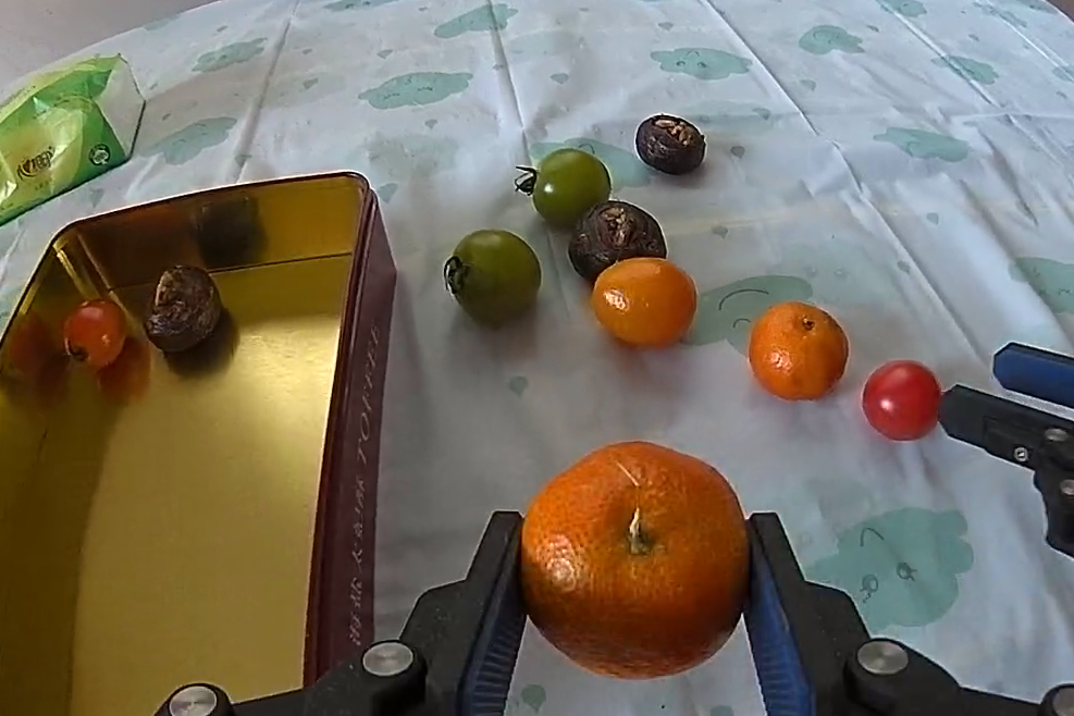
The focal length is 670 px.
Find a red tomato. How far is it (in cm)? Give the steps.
Location: (903, 395)
Edges: (901, 360), (901, 440)
Size in pixels = 440 - 360 = 80 px
True size: about 3.0 cm
Distance from the camera = focal length * true size / size in pixels = 670 * 3.0 / 80 = 25.1 cm
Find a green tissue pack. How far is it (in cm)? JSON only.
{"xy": [94, 115], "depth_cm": 30.2}
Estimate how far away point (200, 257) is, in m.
0.270
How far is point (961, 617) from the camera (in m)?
0.205
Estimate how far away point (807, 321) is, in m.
0.246
